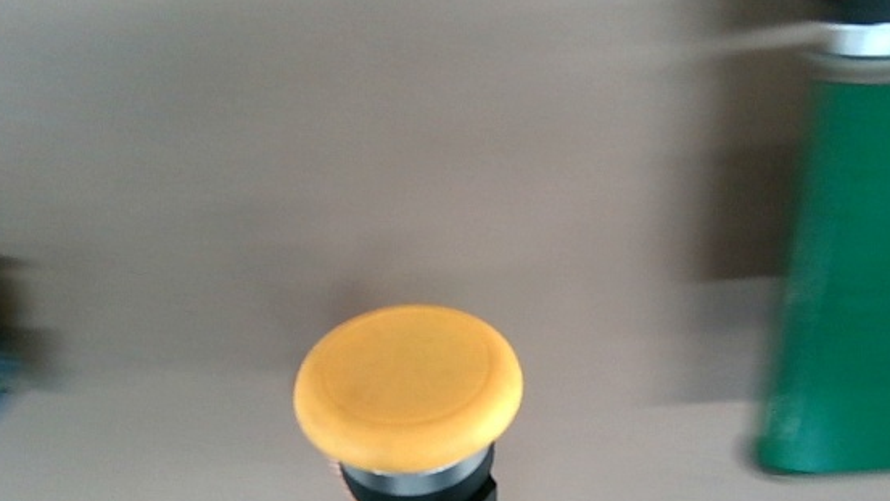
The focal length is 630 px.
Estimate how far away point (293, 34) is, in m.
0.22
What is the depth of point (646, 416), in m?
0.32
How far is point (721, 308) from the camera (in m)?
0.28
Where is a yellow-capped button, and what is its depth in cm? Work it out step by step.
Position in the image: (409, 387)
Edge pixels: (295, 389), (522, 389)
Apparent span = 522 - 295 = 227 px
Real span ~ 4.1 cm
Distance from the camera = focal length * real span / apparent span = 630 * 4.1 / 227 = 11.4 cm
